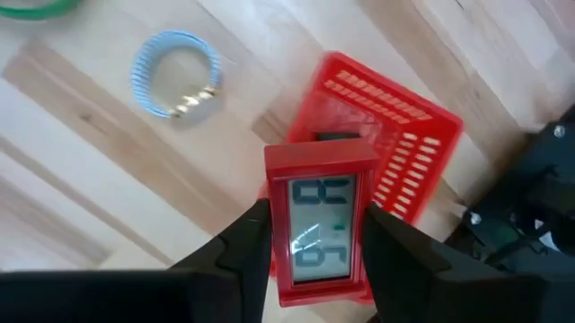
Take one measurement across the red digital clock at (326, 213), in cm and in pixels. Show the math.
True size ~ 5.6 cm
Endpoints: (320, 140), (334, 298)
Apparent size = sqrt((334 - 320)**2 + (298 - 140)**2) = 159 px
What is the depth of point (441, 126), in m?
0.207
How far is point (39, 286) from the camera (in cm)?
3.5
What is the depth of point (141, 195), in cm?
23.4
